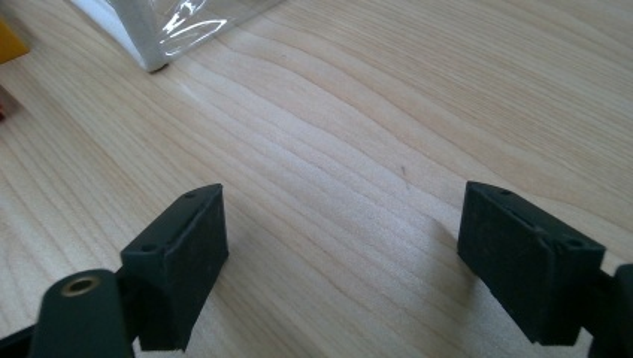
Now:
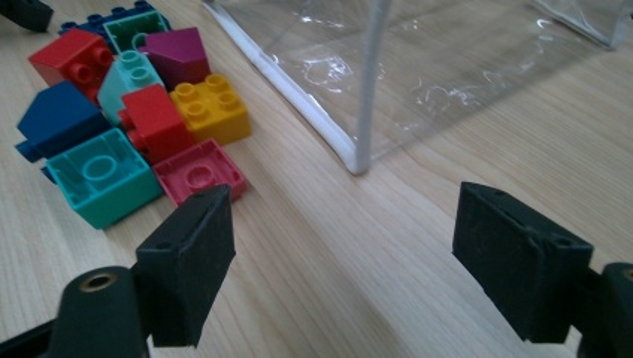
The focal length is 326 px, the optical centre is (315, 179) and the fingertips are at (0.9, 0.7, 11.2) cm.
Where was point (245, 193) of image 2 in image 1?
[12, 114]
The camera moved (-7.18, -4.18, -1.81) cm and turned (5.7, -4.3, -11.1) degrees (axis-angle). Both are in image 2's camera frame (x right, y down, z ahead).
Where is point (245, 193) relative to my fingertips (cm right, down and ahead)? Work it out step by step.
In image 1: (12, 114)
Lens distortion: small
Corrected for the turn = (12, 114) rotated by (-5.7, 4.3, 11.1) degrees = (74, 100)
Shift in x = 74 − 245 = -171 px
Pixels from centre = 74 − 315 = -241 px
Depth = (focal length × move right − pixels from centre × move ahead) ÷ shift = (326 × (-7.18) − (-241) × (-1.81)) ÷ (-171) = (-2340.68 − 436.21) ÷ (-171) = -2776.89 ÷ (-171) = 16.2 cm
Right of the camera = (x − centre x) × depth ÷ focal length = (245 − 315) × 16.2 ÷ 326 = -3.5 cm
Down from the camera = (y − centre y) × depth ÷ focal length = (193 − 179) × 16.2 ÷ 326 = 0.7 cm
From the fingertips = (right, down, depth) − fingertips = (-3.5, 0.7, 16.2) − (0.9, 0.7, 11.2) = (-4.4, 0.0, 5.0) cm
Is that point where the fingertips would close? no
